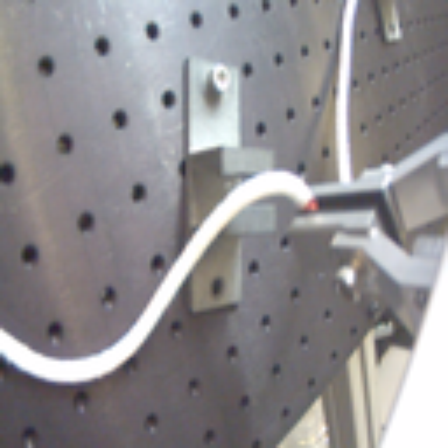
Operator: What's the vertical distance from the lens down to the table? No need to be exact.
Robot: It's 0.14 m up.
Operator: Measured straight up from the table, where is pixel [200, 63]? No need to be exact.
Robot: Its height is 0.00 m.
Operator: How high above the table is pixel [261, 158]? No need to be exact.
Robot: It's 0.03 m up.
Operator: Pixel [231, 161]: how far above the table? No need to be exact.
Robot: Its height is 0.03 m.
